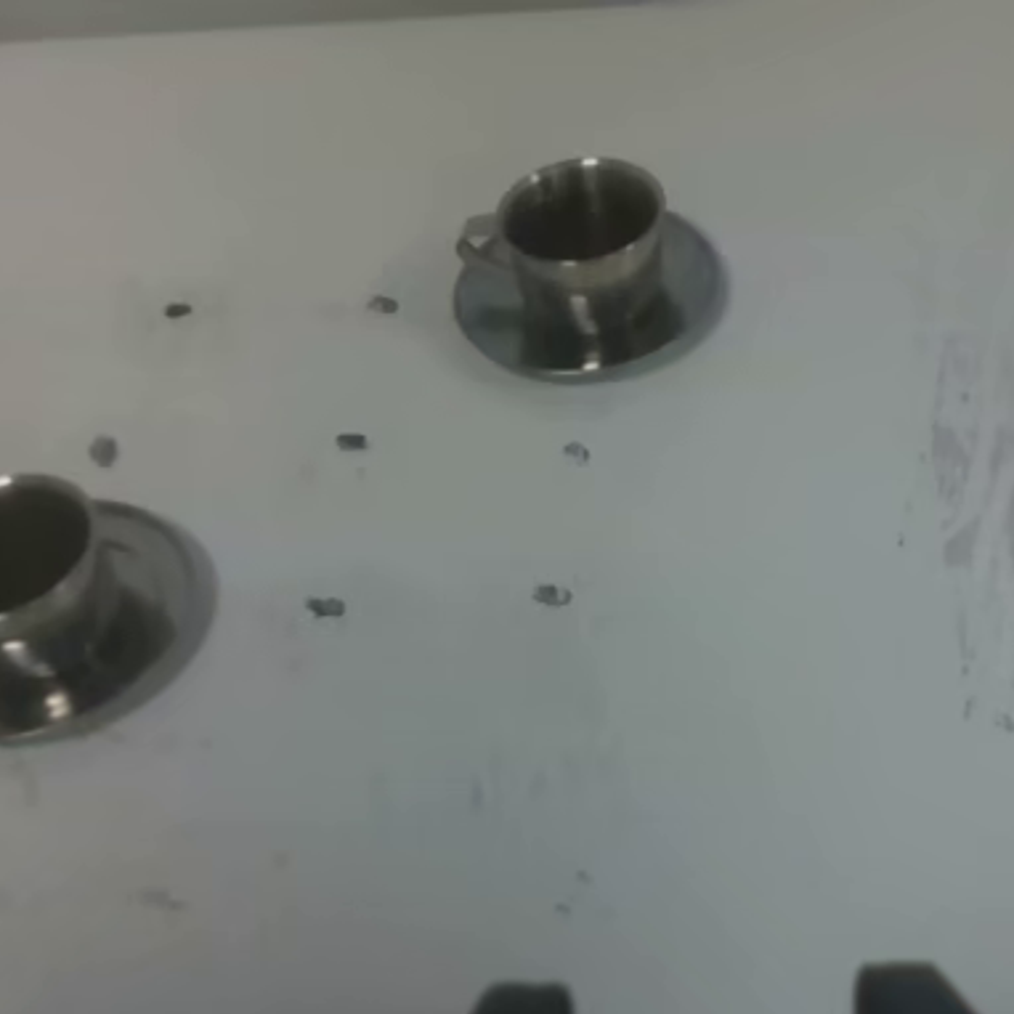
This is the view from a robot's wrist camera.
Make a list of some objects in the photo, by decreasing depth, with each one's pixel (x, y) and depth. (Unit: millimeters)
- metal saucer: [487, 303], 567 mm
- metal cup: [579, 240], 562 mm

